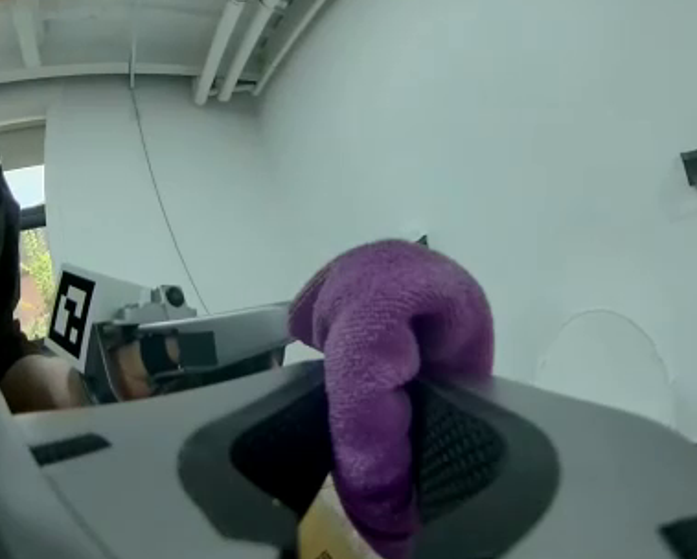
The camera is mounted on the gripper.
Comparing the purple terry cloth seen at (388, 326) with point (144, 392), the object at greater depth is point (144, 392).
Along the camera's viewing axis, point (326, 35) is 1.2 m out.
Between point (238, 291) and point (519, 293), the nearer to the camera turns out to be point (519, 293).
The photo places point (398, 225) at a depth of 1.3 m.
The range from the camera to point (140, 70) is 1.3 m.
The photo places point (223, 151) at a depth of 1.8 m.
